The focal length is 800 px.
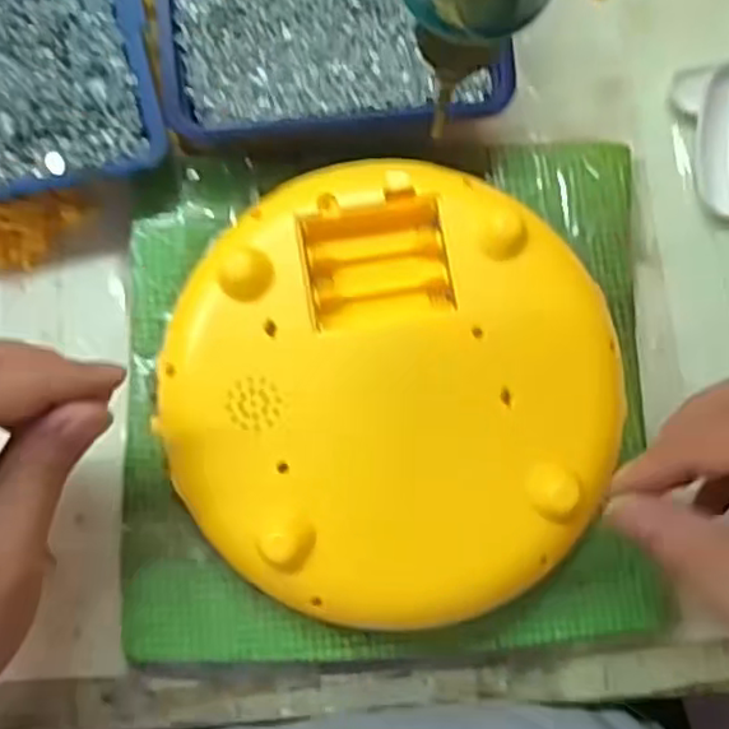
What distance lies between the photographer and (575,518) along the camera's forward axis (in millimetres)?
300

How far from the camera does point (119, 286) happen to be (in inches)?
14.34

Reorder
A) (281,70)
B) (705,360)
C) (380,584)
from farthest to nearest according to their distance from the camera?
1. (705,360)
2. (281,70)
3. (380,584)

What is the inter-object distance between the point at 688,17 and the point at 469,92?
0.14 meters

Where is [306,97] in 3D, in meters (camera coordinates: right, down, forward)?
(-0.024, -0.109, 0.325)

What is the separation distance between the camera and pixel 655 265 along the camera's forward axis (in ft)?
1.23

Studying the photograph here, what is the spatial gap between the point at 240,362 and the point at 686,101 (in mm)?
244

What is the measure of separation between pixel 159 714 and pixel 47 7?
31.4 cm

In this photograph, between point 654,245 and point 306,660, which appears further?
point 654,245

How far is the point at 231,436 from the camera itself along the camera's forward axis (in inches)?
11.80

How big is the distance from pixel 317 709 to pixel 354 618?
2.73 inches

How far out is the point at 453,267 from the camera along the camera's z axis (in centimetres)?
31.7

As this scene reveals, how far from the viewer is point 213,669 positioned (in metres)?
0.34

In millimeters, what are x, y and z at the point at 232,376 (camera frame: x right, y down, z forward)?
(-50, 5, 303)

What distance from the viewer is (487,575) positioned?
30.0cm

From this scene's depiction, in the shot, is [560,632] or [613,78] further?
[613,78]

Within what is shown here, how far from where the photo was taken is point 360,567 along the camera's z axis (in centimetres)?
29.9

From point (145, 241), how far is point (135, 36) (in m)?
0.09

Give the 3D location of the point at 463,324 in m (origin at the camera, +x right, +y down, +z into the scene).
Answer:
(0.039, -0.016, 0.313)

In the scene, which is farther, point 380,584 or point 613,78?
point 613,78

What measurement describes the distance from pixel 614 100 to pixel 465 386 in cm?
17.7

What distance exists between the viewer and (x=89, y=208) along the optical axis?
0.36 meters

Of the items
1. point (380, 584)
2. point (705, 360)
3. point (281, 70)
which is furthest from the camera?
point (705, 360)
